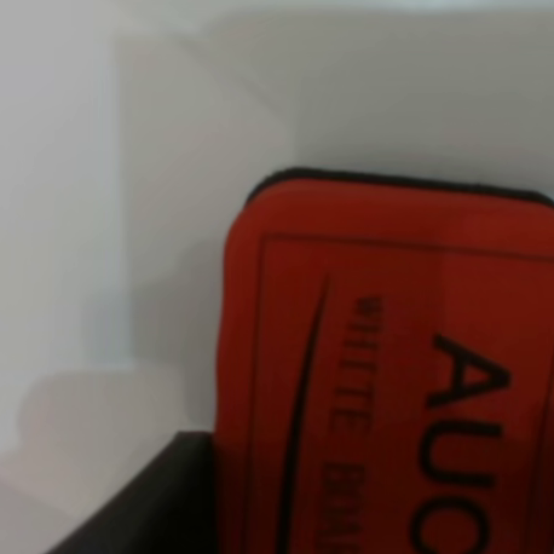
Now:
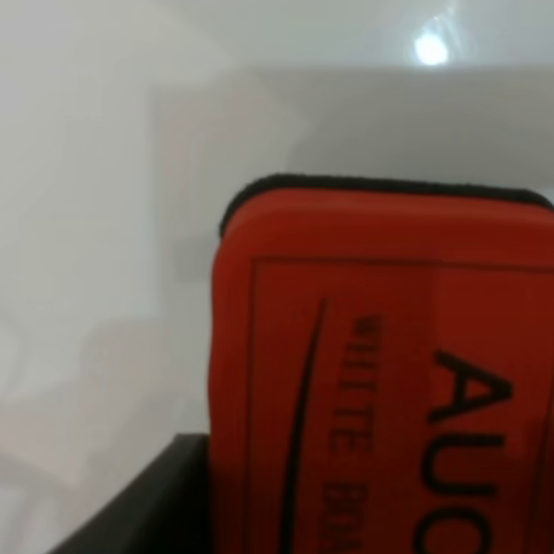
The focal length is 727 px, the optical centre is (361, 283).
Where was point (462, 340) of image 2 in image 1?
moved
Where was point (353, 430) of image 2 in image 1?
moved
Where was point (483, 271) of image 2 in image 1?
moved
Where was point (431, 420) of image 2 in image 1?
moved
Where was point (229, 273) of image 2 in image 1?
moved
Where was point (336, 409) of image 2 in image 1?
moved
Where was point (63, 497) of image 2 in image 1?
out of view
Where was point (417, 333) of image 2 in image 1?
moved
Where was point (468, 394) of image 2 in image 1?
moved
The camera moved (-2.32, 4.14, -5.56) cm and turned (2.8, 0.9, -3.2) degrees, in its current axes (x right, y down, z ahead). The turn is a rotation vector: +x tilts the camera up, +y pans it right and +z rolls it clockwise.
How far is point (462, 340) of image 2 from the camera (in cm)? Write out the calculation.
Same point in image 1: it moved, so can't triangulate
Depth by eye: about 10.5 cm
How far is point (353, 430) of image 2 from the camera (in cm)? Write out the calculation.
Same point in image 1: it moved, so can't triangulate
Depth by eye: about 10.8 cm
